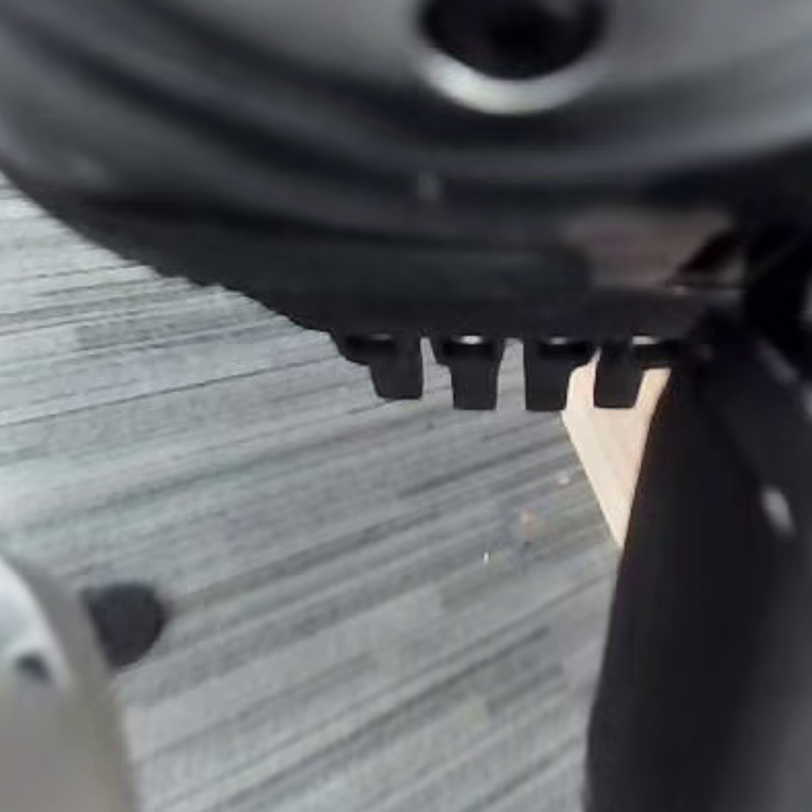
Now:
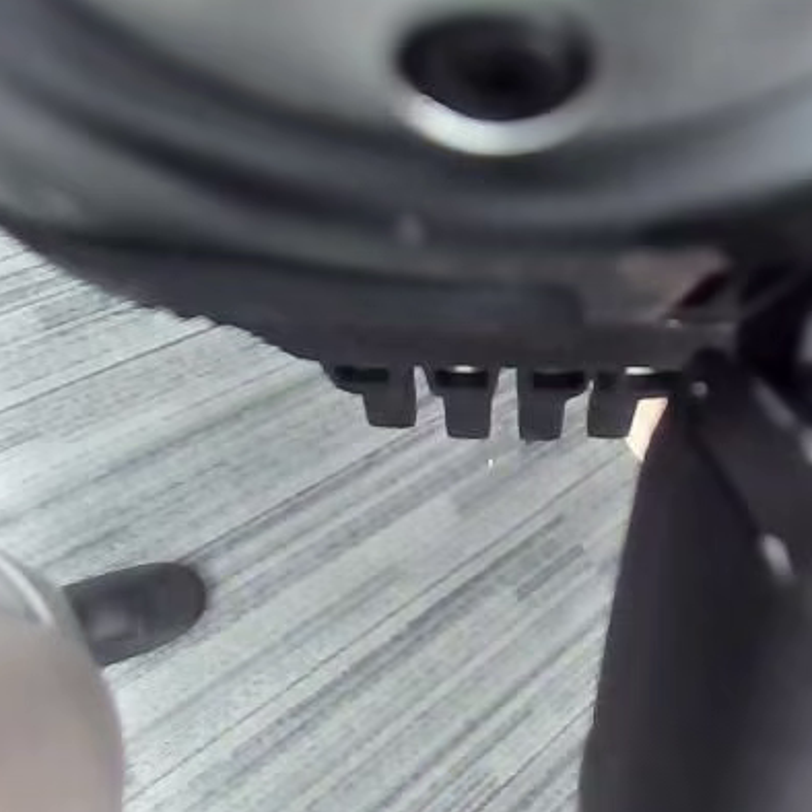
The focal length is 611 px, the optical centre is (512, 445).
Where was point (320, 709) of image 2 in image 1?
[260, 799]
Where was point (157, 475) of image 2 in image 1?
[154, 515]
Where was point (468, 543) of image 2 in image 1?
[450, 642]
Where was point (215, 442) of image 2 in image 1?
[219, 492]
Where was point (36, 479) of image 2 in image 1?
[31, 498]
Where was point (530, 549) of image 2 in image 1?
[511, 660]
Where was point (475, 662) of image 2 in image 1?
[432, 775]
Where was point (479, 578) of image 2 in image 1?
[453, 682]
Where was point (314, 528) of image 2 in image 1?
[297, 599]
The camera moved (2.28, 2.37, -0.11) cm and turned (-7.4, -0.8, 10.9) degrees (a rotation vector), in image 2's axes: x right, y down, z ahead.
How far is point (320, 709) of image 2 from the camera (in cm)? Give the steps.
Match in image 1: (260, 799)
Lens distortion: small
With the camera's turn undone = (260, 799) rotated by (7.4, 0.8, -10.9) degrees = (345, 736)
Disparity in y = 736 - 709 = 27 px
Pixels from centre = 736 - 445 = 291 px
Depth = (focal length * move down - pixels from centre * move ahead) / disparity = (611 * 2.37 - 291 * (-0.11)) / 27 = (1448.07 - (-32.01)) / 27 = 1480.08 / 27 = 54.8 cm
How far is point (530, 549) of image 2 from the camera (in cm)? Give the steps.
Match in image 1: (511, 660)
Lens distortion: small
With the camera's turn undone = (511, 660) rotated by (7.4, 0.8, -10.9) degrees = (551, 571)
Disparity in y = 571 - 549 = 22 px
Pixels from centre = 571 - 445 = 126 px
Depth = (focal length * move down - pixels from centre * move ahead) / disparity = (611 * 2.37 - 126 * (-0.11)) / 22 = (1448.07 - (-13.86)) / 22 = 1461.93 / 22 = 66.5 cm
